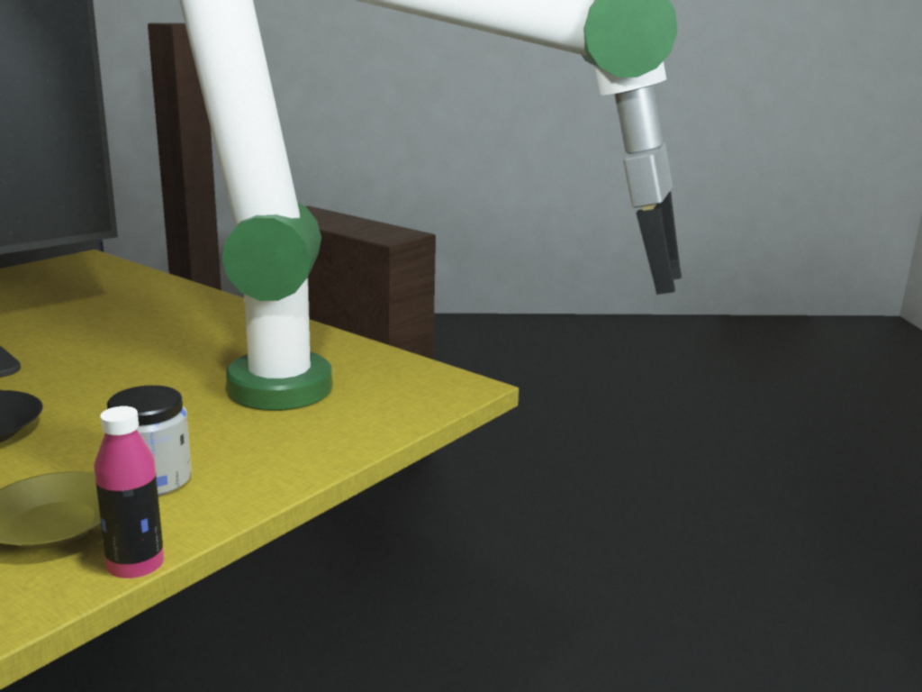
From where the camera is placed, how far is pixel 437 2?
1.051 meters

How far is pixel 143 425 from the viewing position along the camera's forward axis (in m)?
0.943

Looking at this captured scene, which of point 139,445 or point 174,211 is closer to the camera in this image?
point 139,445

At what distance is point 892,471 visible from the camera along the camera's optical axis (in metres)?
2.744

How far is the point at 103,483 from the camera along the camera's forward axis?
807 millimetres

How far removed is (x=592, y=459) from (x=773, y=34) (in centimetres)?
201.7

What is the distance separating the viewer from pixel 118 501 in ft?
2.659

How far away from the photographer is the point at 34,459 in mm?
1044

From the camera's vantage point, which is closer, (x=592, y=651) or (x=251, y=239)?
(x=251, y=239)

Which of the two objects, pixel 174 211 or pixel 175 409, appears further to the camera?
pixel 174 211

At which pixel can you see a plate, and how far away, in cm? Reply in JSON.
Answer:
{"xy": [49, 509], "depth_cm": 93.7}

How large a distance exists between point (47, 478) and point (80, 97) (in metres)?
0.602

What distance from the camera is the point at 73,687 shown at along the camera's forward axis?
179.9 centimetres

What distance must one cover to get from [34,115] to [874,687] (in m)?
1.857

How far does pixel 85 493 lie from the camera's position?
0.958 m

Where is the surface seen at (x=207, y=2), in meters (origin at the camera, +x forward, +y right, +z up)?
(1.029, -0.285, 0.386)

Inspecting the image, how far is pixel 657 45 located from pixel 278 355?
600 mm

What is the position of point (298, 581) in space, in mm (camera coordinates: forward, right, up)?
(2142, -380, -551)
